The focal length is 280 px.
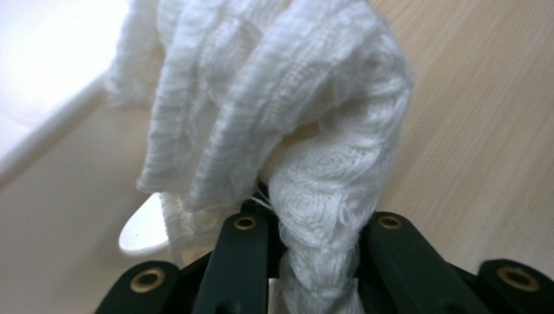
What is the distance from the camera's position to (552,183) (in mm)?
163

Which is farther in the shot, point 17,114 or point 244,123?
point 17,114

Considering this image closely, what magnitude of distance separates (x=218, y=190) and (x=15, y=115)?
0.859 ft

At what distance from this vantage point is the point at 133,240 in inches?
7.79

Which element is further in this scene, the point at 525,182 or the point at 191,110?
the point at 525,182

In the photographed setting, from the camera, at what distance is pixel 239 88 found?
62 millimetres

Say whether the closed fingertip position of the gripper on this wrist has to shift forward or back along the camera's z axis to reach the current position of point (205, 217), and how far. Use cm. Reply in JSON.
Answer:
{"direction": "back", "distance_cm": 2.1}

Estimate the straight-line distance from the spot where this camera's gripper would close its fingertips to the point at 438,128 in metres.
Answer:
0.128

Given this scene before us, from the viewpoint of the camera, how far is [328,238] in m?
0.069

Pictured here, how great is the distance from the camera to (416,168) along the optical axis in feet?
0.598

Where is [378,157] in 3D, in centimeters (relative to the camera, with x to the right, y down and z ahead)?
(2.4, 0.0, 6.7)

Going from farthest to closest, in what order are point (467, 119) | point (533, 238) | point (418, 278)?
1. point (467, 119)
2. point (533, 238)
3. point (418, 278)

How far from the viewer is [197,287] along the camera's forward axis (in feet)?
0.218

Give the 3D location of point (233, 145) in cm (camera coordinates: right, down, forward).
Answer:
(-1.1, -0.3, 6.9)

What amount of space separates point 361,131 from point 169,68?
47 millimetres

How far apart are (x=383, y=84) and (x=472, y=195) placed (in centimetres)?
14.6

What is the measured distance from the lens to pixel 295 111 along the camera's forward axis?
6.3cm

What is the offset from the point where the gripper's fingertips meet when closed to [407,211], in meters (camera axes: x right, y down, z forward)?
(0.070, 0.025, 0.059)

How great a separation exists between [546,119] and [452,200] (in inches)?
3.26

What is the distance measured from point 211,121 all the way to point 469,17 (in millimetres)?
250

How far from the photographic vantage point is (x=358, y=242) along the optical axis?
74mm

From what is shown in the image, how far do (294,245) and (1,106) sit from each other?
0.295 m

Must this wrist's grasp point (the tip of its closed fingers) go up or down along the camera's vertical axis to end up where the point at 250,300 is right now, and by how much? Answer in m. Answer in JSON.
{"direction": "down", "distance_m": 0.018}

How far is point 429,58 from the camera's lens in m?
0.215

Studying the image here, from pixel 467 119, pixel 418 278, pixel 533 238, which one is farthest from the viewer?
pixel 467 119

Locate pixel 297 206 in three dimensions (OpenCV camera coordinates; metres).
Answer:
(0.005, 0.012, 0.071)
